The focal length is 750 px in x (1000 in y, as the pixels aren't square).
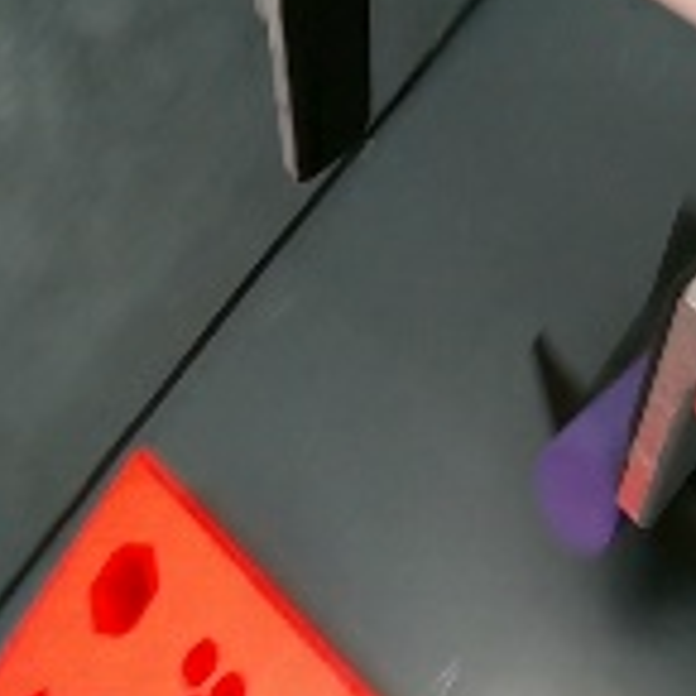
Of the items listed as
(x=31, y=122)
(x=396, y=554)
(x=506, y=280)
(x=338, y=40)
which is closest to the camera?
(x=338, y=40)

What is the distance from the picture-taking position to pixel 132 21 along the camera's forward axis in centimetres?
46.8

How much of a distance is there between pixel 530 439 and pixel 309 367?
139 millimetres

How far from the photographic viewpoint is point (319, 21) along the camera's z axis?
16.1cm

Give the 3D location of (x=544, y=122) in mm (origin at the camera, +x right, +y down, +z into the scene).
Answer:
(120, -103, 457)

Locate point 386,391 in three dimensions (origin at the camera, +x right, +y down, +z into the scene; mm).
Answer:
(22, 19, 425)

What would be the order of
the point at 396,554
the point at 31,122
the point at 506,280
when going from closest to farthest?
1. the point at 396,554
2. the point at 506,280
3. the point at 31,122

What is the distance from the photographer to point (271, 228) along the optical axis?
49.1cm

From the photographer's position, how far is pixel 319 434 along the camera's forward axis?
0.43 m

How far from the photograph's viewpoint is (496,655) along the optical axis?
1.126 ft

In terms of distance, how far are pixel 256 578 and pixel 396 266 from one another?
0.17 metres

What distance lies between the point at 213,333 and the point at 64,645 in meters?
0.17

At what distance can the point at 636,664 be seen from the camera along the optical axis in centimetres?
31.8

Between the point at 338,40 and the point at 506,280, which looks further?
the point at 506,280

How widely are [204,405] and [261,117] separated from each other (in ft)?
0.46

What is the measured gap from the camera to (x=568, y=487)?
0.816 feet

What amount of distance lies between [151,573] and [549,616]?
0.21 metres

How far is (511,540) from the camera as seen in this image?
36.3cm

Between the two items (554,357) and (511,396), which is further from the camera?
(511,396)

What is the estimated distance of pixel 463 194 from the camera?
459 millimetres

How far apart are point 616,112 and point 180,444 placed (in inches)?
11.84

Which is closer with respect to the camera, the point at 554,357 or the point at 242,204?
the point at 554,357

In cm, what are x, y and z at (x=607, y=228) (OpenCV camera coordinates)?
(14.4, -5.0, 41.2)
